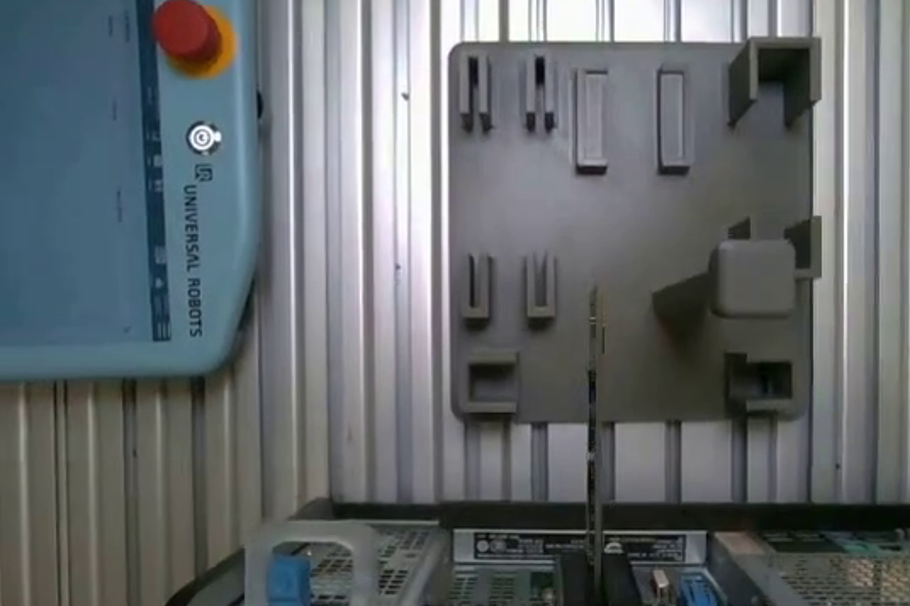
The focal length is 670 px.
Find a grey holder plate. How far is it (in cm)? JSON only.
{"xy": [632, 170], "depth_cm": 38.2}
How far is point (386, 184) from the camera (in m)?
0.388
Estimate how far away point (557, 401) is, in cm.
38.8
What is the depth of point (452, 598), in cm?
32.6
